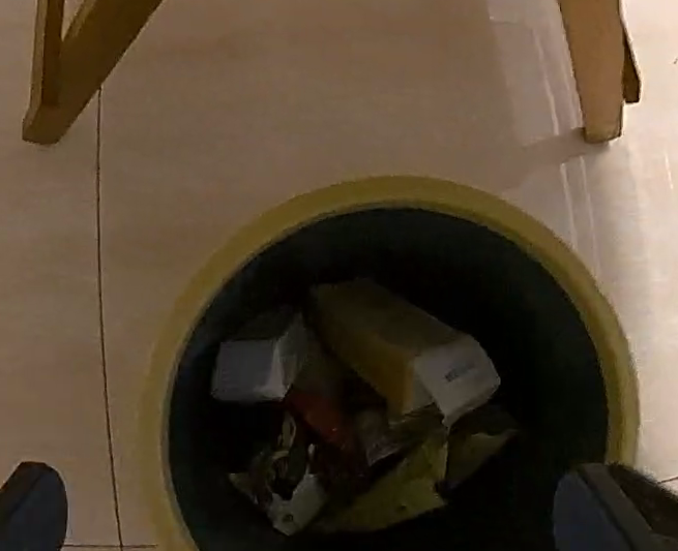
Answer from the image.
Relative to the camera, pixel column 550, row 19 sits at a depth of 0.58 metres.
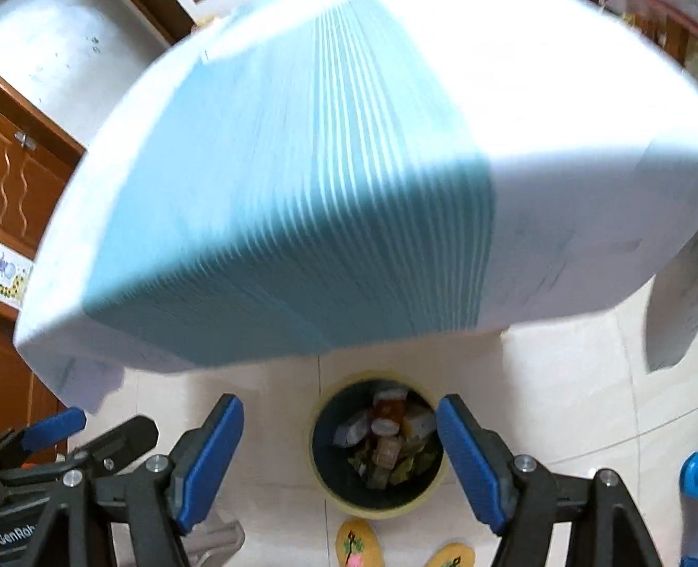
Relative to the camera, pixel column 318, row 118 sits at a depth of 0.13 metres.
